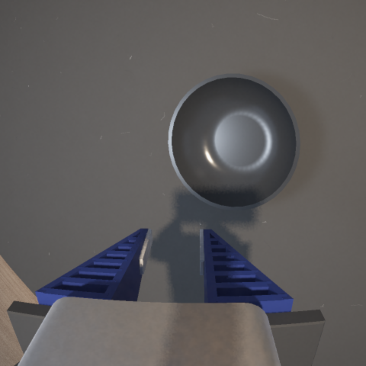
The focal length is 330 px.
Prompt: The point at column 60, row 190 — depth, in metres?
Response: 0.370 m

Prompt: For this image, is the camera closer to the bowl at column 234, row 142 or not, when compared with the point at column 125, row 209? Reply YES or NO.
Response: YES

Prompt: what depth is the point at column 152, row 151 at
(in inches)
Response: 12.0 in

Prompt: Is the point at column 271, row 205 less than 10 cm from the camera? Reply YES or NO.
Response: NO

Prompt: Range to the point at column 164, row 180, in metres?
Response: 0.306 m

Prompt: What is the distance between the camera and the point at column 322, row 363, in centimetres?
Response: 27.0 cm

